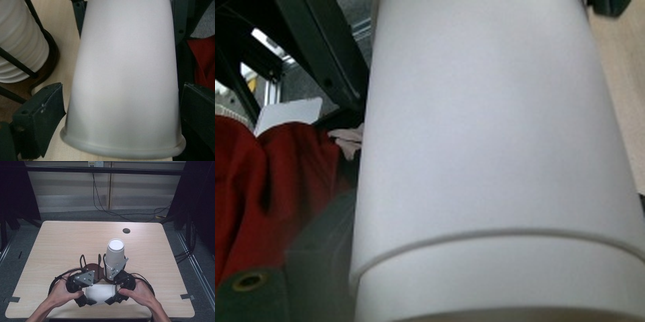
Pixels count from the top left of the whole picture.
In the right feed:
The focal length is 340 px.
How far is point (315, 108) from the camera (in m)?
1.076
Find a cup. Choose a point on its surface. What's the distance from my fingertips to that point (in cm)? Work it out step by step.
Where the fingertips would meet: at (483, 205), depth ≈ 11.2 cm
Cup: at (494, 156), depth ≈ 5.7 cm
Forward = object depth - fingertip depth = 5.7 - 11.2 = -5.5 cm
Right of the fingertips ≈ -0.3 cm
Down from the fingertips ≈ -1.2 cm
Total distance = √(forward² + right² + down²) = √((-5.5)² + (-0.3)² + (-1.2)²) = 5.6 cm
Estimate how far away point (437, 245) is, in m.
0.053
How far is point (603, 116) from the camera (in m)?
0.069
